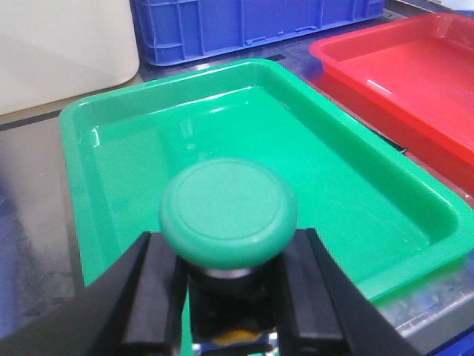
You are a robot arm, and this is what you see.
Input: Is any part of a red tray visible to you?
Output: Yes, it is.
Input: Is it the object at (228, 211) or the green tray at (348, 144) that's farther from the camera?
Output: The green tray, I'd say.
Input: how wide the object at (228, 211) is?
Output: About 34 millimeters.
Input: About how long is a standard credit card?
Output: A standard credit card is about 8.6 centimetres long.
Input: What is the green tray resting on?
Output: The green tray is on a dark grey surface.
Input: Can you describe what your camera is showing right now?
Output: A rounded green object is held between dark gripper fingers above a green tray, with a red tray, a blue container and a white object nearby on a dark grey surface.
